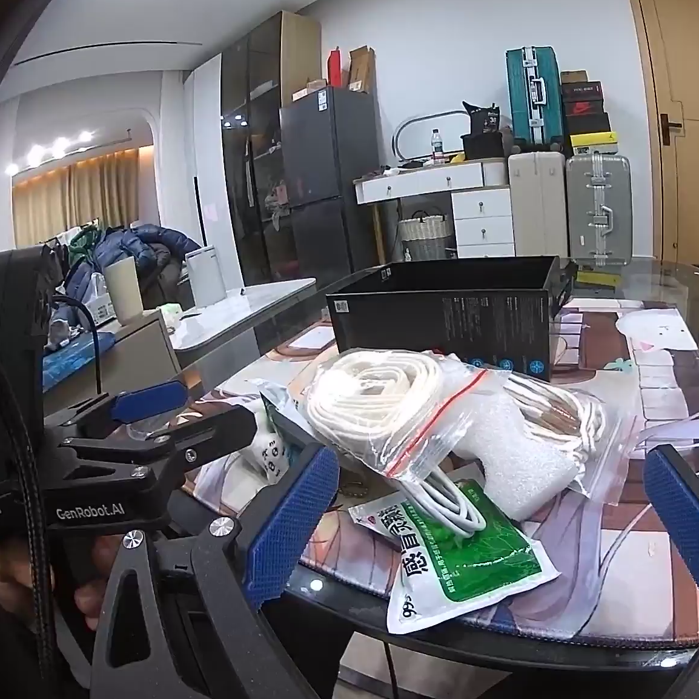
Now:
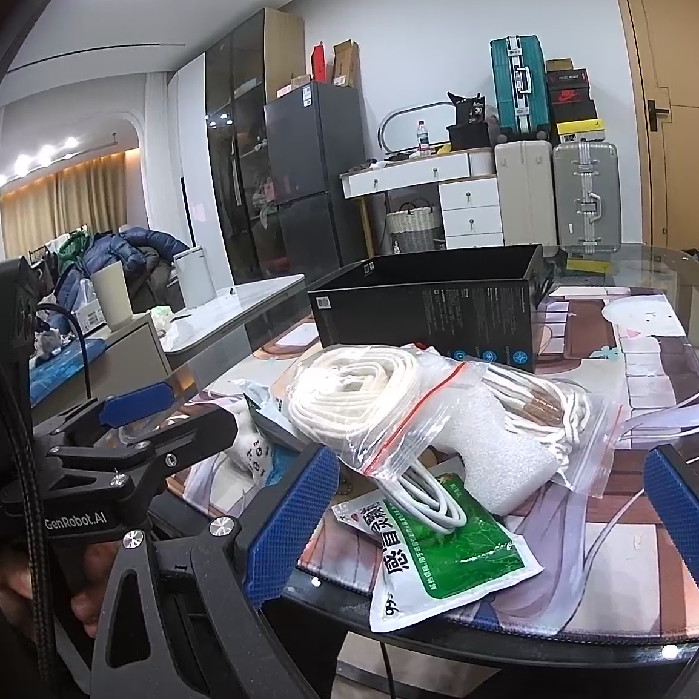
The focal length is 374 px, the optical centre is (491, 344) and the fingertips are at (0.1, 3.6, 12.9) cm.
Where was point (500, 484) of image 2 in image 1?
[519, 489]
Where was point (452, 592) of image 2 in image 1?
[470, 595]
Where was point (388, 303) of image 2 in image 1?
[407, 309]
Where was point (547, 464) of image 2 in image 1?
[566, 470]
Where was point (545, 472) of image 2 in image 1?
[564, 479]
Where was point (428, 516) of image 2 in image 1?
[450, 519]
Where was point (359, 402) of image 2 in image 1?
[381, 405]
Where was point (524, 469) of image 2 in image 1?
[544, 475]
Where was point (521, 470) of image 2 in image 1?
[541, 477]
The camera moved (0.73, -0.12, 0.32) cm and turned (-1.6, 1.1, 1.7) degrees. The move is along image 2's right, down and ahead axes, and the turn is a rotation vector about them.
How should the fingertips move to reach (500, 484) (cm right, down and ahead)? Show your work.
Same point in image 1: (519, 489)
Lens distortion: too large to triangulate
Depth by eye ≈ 14.9 cm
Right of the camera ≈ 0.4 cm
Down from the camera ≈ 5.8 cm
From the fingertips = (right, down, depth) − fingertips = (0.4, 5.8, 14.9) − (0.1, 3.6, 12.9) = (0.3, 2.2, 2.0) cm
Between the fingers? no
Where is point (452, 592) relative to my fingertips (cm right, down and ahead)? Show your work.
Same point in image 1: (470, 595)
Lens distortion: too large to triangulate
Depth by eye ≈ 11.9 cm
Right of the camera ≈ -1.5 cm
Down from the camera ≈ 9.4 cm
From the fingertips = (right, down, depth) − fingertips = (-1.5, 9.4, 11.9) − (0.1, 3.6, 12.9) = (-1.6, 5.8, -1.0) cm
Between the fingers? no
